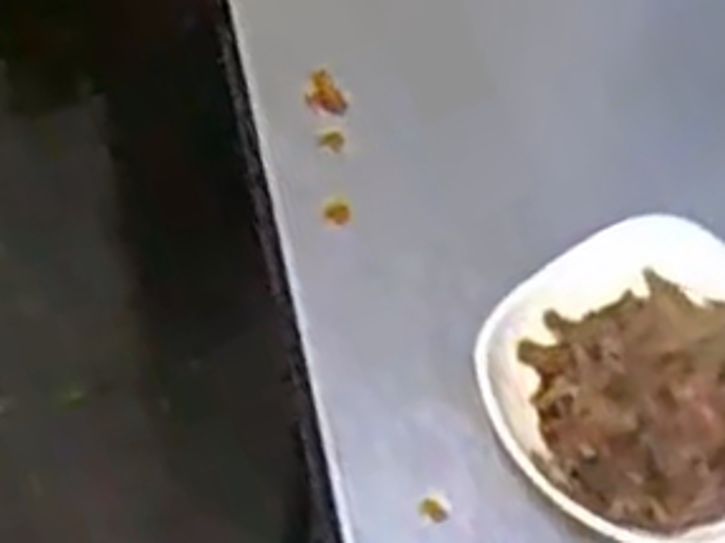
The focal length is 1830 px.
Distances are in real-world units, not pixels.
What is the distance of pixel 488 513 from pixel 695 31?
0.267m

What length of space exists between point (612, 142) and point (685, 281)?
0.176 m

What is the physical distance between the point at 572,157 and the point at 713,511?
9.58 inches

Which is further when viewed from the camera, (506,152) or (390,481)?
(506,152)

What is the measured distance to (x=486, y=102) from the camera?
0.764m

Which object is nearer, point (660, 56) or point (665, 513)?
point (665, 513)

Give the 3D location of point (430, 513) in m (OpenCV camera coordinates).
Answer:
(0.021, 0.075, 0.567)

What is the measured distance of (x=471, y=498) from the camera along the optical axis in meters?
0.566

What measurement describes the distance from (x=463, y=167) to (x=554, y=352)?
0.634 feet

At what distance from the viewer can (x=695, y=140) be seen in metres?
0.761

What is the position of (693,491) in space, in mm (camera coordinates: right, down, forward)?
(98, 66, 556)

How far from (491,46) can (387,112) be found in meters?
0.049

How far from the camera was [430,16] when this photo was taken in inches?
29.35

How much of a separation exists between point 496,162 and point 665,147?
0.068m

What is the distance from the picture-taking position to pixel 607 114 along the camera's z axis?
764 millimetres

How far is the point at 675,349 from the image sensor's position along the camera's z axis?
1.896 ft

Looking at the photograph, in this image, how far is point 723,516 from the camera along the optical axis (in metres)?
0.559

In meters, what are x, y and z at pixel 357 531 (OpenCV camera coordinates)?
(-0.001, 0.081, 0.570)

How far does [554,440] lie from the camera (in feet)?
1.854

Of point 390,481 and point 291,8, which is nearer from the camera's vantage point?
point 390,481

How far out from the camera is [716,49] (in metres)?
0.749
